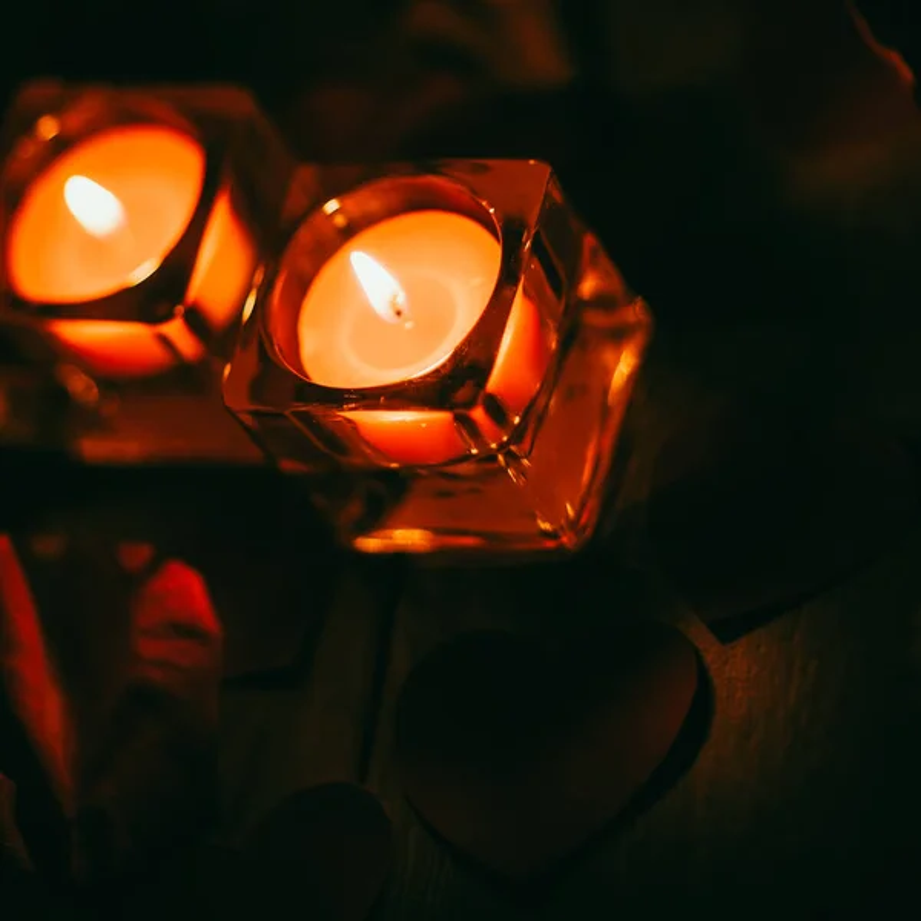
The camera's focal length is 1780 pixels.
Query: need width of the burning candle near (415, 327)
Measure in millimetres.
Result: Approximately 37 mm.
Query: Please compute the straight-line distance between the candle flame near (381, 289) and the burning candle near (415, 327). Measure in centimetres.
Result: Approximately 0.9 cm.
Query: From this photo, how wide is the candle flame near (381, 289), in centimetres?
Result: Approximately 0.5 cm.
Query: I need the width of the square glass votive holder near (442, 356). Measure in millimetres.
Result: Approximately 62 mm.
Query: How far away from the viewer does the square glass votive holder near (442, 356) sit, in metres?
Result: Approximately 0.281 m.
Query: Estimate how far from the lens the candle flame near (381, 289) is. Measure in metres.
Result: Approximately 0.286 m.
